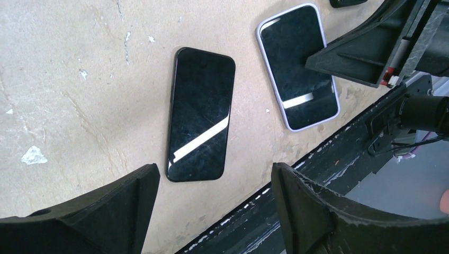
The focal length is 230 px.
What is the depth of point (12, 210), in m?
0.200
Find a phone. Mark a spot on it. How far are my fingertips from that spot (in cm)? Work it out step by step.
Where the fingertips would meet: pixel (215, 167), depth ≈ 14.8 cm
Phone: pixel (205, 69), depth ≈ 24.8 cm
Ahead = object depth − fingertip depth = 24.8 − 14.8 = 10.0 cm
Right of the fingertips ≈ -1.7 cm
Down from the fingertips ≈ -9.1 cm
Distance = √(ahead² + right² + down²) = √(10.0² + (-1.7)² + (-9.1)²) = 13.6 cm
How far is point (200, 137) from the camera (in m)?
0.257
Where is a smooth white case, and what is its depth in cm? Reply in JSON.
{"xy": [268, 19], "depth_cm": 27.0}
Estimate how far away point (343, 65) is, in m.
0.252
